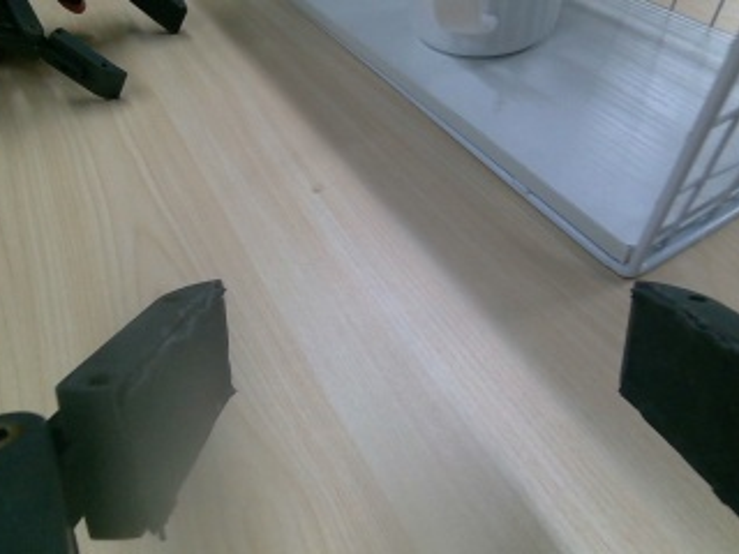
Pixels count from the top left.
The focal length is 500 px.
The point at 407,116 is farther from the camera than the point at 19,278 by 4.5 cm.
